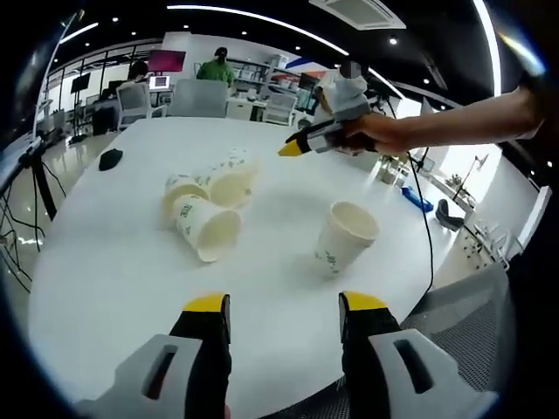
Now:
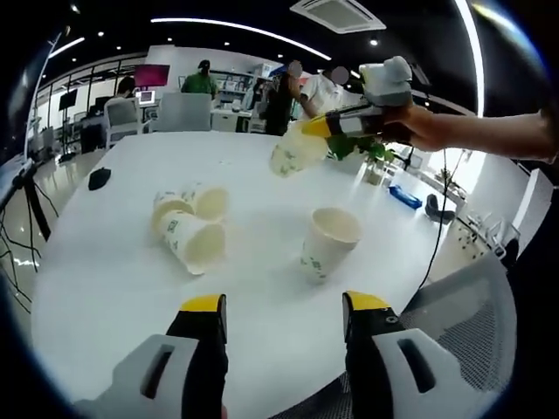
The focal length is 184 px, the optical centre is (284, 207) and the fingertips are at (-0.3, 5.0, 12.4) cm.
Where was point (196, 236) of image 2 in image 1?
[210, 222]
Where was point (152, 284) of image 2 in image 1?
[161, 269]
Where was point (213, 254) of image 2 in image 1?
[226, 241]
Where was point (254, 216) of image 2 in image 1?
[269, 204]
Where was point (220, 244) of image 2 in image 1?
[234, 231]
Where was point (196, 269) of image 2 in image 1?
[209, 255]
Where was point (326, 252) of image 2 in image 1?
[341, 248]
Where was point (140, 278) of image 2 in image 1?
[149, 262]
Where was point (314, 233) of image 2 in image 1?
[331, 227]
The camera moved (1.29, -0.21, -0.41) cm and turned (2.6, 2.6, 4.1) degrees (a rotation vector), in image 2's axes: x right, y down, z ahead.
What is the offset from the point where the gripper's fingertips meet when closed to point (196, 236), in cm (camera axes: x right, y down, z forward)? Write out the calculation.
Match in image 1: (210, 222)
Lens distortion: small
Corrected for the turn = (210, 222) rotated by (-2.6, -2.6, -4.1) degrees = (201, 237)
Shift in x = 201 - 196 = 5 px, too small to triangulate
Estimated depth ≈ 19.9 cm
Right of the camera ≈ -10.4 cm
Down from the camera ≈ 3.4 cm
From the fingertips = (right, down, depth) - fingertips = (-10.4, 3.4, 19.9) - (-0.3, 5.0, 12.4) = (-10.1, -1.6, 7.5) cm
Between the fingers? no
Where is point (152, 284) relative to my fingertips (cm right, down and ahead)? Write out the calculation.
Match in image 1: (161, 269)
Lens distortion: too large to triangulate
Estimated depth ≈ 18.1 cm
Right of the camera ≈ -17.5 cm
Down from the camera ≈ 10.1 cm
From the fingertips = (right, down, depth) - fingertips = (-17.5, 10.1, 18.1) - (-0.3, 5.0, 12.4) = (-17.2, 5.1, 5.7) cm
Between the fingers? no
